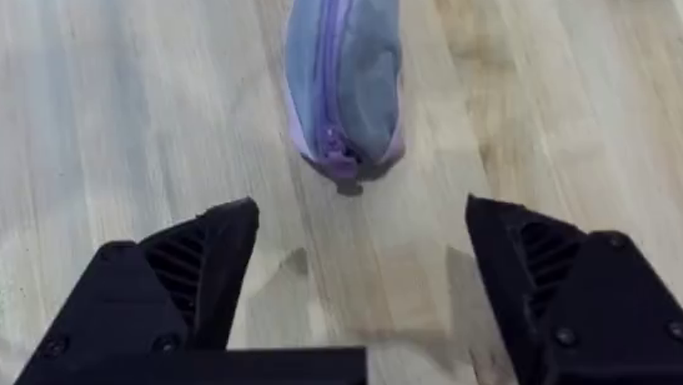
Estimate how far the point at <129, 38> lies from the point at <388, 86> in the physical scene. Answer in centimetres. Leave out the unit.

21.4

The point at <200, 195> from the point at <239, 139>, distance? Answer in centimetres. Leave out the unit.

4.9

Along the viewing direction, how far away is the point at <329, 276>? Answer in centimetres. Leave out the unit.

32.1

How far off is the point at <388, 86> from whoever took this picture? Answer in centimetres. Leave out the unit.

26.0

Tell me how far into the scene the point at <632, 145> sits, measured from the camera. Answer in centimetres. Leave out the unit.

32.9

